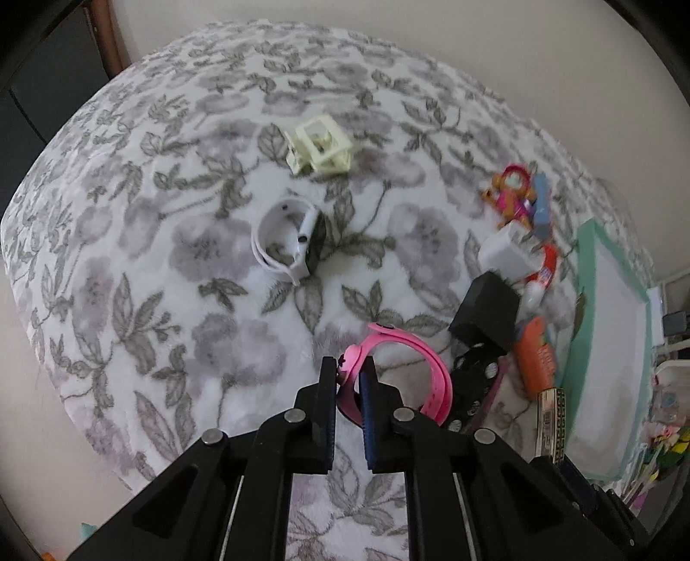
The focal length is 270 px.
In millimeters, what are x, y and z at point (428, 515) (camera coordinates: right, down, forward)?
(18, 47, 40)

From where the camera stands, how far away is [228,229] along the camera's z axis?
0.597 ft

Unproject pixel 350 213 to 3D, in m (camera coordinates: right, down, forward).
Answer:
(0.005, -0.064, 0.197)

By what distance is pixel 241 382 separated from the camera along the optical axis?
0.156 m

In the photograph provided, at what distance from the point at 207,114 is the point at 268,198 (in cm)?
15.8

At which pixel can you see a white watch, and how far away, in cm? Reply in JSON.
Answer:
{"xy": [289, 237], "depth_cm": 18.6}

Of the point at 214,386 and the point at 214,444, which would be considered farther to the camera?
the point at 214,386

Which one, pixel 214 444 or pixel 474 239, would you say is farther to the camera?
pixel 474 239

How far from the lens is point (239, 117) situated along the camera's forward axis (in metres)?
0.215

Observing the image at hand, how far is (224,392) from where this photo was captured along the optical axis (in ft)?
0.500

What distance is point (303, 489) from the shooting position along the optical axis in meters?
0.142

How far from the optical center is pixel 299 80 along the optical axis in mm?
243

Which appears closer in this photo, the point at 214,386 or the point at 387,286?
the point at 214,386

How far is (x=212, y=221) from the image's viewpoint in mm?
182

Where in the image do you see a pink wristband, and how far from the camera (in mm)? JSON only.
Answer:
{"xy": [436, 380], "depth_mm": 123}

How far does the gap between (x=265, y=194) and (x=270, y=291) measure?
0.267 ft

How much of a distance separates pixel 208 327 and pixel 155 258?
0.077 meters

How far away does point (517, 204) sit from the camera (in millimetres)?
199

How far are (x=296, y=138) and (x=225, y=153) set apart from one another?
0.238ft
